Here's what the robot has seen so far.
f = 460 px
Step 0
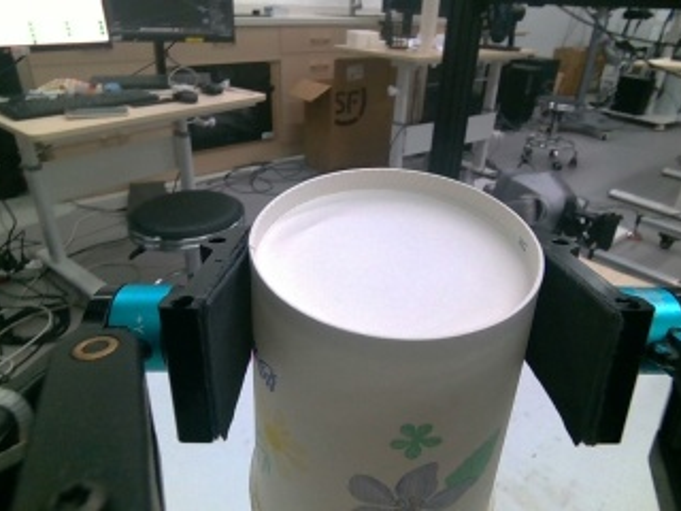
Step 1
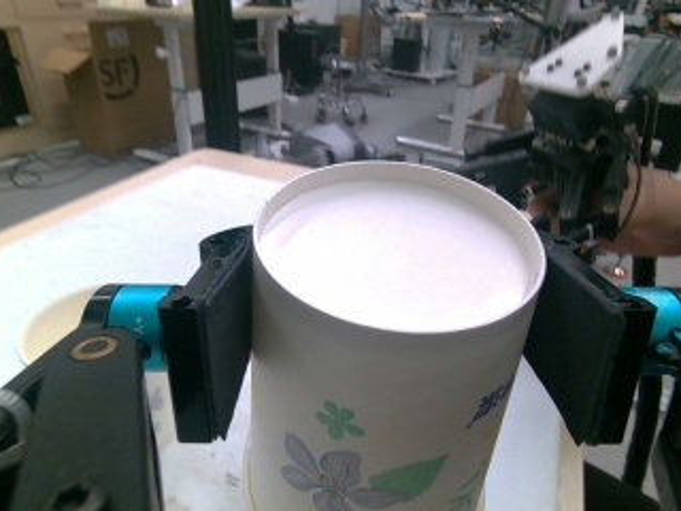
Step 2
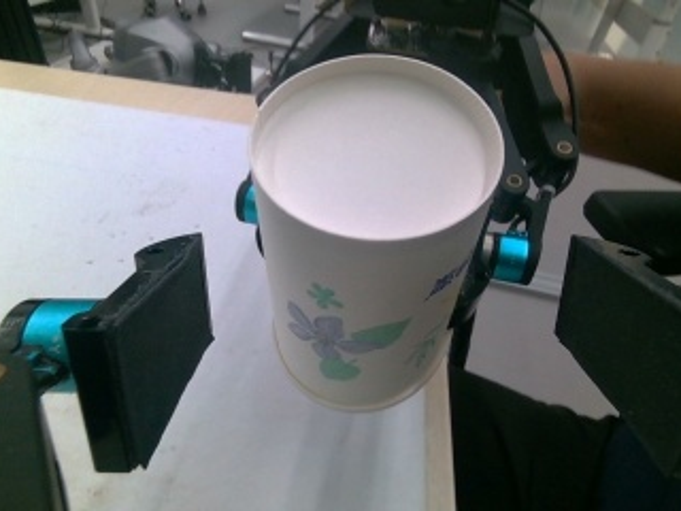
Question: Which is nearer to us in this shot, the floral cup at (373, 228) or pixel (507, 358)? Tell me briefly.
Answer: That would be the floral cup at (373, 228).

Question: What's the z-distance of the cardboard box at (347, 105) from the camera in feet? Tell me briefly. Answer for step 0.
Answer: Roughly 8.2 feet from the viewpoint.

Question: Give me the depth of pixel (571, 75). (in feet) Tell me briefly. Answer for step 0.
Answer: The camera is 13.6 feet from pixel (571, 75).

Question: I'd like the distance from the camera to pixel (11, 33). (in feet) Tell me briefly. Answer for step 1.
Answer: Looks like 7.1 feet.

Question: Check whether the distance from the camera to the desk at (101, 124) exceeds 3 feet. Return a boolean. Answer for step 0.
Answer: true

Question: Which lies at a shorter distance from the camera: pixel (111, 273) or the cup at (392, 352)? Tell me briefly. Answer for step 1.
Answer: The cup at (392, 352), by the look of it.

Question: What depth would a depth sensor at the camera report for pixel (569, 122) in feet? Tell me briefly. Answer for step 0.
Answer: Somewhere near 12.3 feet.

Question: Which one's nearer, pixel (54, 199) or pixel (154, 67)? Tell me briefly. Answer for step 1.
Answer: The nearer one is pixel (54, 199).

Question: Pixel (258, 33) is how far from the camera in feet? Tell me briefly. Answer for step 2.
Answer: Estimated at 8.5 feet.

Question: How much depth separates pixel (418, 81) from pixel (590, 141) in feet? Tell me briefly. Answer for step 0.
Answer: Depth difference is 4.4 feet.

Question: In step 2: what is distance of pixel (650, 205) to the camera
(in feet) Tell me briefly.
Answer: It's 1.1 feet away.

